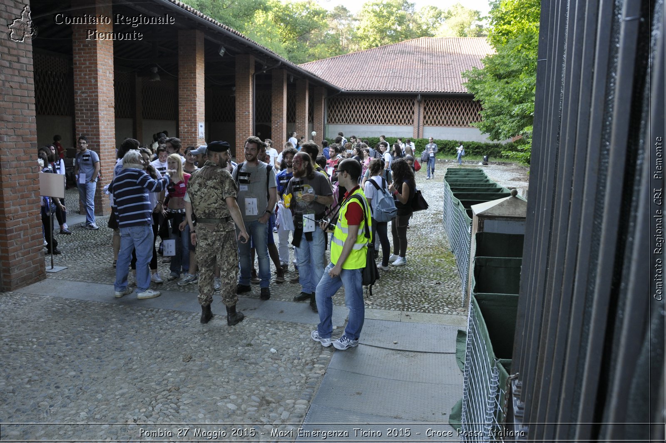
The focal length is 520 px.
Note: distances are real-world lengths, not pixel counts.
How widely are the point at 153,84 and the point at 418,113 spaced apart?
56.1 ft

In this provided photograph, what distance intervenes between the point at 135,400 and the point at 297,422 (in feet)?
4.23

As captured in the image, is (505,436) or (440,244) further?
(440,244)

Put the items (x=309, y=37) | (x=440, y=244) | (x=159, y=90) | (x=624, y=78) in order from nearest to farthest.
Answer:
(x=624, y=78), (x=440, y=244), (x=159, y=90), (x=309, y=37)

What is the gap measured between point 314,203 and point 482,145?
29.9 m

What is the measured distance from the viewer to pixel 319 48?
61.2 meters

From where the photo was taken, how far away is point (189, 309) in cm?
610

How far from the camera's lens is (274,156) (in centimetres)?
1396

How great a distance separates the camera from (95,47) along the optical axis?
11.6m

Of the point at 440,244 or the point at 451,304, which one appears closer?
the point at 451,304

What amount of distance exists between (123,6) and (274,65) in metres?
8.39

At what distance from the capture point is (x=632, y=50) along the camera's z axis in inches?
43.3

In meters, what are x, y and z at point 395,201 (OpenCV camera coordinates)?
(0.99, -0.33, 8.36)

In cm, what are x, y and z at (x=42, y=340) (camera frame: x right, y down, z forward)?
(-281, 115, 507)

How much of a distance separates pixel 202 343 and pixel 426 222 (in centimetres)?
834

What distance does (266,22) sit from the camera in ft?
160

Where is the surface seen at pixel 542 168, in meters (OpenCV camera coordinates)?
(0.80, -0.20, 2.01)

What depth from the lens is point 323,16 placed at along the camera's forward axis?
205 feet

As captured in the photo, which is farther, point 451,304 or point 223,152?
point 451,304

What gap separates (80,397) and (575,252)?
154 inches

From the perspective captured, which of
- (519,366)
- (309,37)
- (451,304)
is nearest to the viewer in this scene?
(519,366)

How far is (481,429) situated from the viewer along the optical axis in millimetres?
2727

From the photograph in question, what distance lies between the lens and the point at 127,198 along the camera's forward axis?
609 cm
